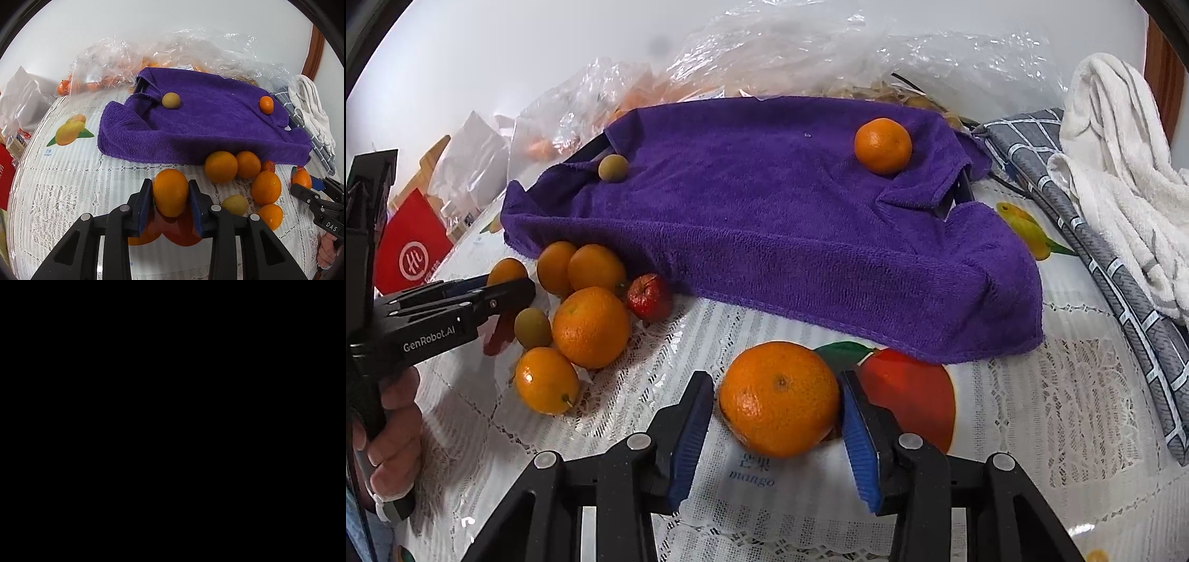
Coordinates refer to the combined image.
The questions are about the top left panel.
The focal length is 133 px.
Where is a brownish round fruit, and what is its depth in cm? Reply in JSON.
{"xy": [170, 100], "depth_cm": 18.5}
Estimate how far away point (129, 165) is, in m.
0.14
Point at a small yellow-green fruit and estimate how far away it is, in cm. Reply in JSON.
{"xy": [234, 204], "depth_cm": 10.1}
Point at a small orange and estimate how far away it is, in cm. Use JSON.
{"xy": [266, 105], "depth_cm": 22.2}
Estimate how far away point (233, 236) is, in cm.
4.8
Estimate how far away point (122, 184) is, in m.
0.12
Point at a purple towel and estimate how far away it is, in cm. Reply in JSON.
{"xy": [215, 129], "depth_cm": 18.0}
